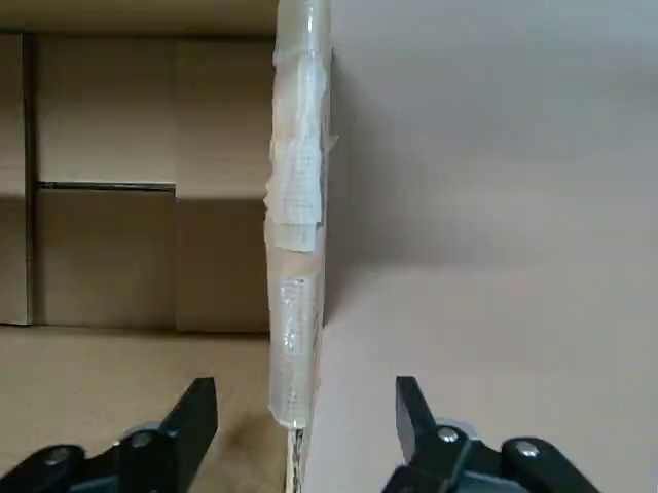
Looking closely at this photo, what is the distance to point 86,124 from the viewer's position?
0.31 m

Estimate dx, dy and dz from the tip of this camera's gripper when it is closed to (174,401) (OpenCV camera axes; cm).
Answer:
(-9.5, 4.7, 10.8)

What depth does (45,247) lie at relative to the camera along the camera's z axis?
0.31 m

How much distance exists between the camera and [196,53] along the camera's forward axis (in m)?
0.30

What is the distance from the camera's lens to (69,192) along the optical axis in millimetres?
310

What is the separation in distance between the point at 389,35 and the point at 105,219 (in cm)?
26.1

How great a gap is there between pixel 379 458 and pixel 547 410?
14.1 cm

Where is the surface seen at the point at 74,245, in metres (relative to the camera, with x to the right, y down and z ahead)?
(-0.203, -0.002, 0.313)

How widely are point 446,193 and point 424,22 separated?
0.427ft

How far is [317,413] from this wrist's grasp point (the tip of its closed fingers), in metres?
0.18

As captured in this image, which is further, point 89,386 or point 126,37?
point 126,37

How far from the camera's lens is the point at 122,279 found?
1.032 ft

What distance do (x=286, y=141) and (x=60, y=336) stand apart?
0.991 ft

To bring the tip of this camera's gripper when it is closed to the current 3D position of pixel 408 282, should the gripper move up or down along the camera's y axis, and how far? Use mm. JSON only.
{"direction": "up", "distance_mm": 27}

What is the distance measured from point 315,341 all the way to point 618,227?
0.987ft

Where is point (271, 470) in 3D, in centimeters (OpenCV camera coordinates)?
(-2.8, 10.7, 19.0)

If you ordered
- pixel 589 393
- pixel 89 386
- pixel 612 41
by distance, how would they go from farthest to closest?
1. pixel 589 393
2. pixel 612 41
3. pixel 89 386

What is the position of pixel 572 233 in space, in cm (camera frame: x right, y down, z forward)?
(18.9, -1.1, 30.8)

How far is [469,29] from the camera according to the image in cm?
29.7

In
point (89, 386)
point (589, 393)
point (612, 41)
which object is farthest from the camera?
point (589, 393)

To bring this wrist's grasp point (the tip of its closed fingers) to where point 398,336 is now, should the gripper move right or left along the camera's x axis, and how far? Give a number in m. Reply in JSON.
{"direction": "right", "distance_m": 0.062}

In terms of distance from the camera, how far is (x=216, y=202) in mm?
309

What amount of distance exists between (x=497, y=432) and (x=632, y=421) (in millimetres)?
109

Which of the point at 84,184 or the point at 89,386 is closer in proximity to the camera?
the point at 89,386

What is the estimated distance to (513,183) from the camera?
0.31m

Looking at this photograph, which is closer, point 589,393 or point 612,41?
point 612,41

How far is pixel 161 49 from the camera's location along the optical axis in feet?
0.99
